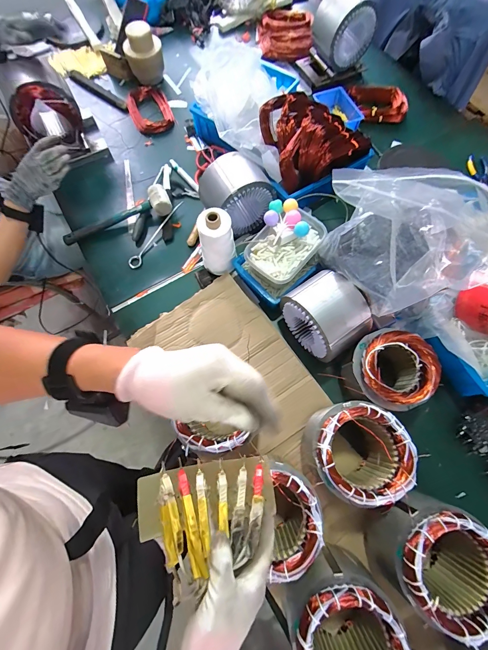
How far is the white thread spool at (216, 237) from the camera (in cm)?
62.7
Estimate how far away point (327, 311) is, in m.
0.530
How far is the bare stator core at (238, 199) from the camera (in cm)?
68.1
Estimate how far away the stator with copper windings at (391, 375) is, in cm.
55.8
